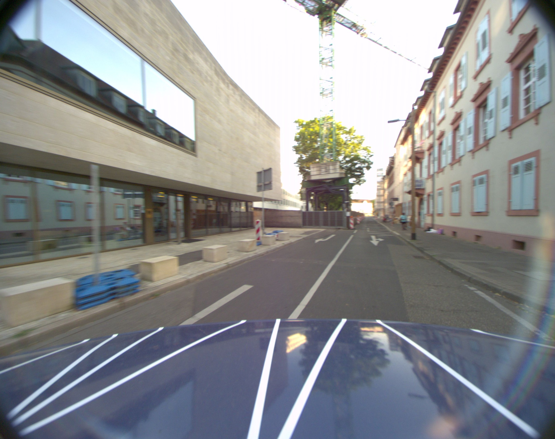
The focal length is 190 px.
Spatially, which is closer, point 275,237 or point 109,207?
point 275,237

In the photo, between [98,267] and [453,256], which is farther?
[453,256]

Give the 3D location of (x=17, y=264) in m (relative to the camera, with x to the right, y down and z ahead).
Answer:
(-8.96, 1.46, 6.70)

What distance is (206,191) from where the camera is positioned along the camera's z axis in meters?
11.0

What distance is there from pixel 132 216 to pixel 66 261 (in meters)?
21.1

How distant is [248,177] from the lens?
47.5ft

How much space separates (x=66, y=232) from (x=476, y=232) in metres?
29.9

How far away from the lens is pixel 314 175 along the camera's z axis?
2697cm

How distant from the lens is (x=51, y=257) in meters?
7.76

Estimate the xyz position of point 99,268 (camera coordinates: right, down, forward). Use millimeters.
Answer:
(-5587, 1444, 6092)

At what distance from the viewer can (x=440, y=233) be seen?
1348 cm

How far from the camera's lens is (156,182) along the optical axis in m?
8.06

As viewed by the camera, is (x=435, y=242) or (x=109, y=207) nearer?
(x=435, y=242)

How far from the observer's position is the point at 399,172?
3138cm

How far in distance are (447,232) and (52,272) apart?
1868cm

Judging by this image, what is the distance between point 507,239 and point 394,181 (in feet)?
117

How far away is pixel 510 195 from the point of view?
6.99 meters

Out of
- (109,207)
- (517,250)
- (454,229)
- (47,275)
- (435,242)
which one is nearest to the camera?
(47,275)

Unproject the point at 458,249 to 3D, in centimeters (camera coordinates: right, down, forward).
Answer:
(765, 119, 830)

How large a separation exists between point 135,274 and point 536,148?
1242cm

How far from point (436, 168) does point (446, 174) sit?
6.88 ft

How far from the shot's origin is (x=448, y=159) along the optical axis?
12512 millimetres

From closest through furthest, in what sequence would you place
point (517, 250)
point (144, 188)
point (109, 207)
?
point (517, 250), point (144, 188), point (109, 207)
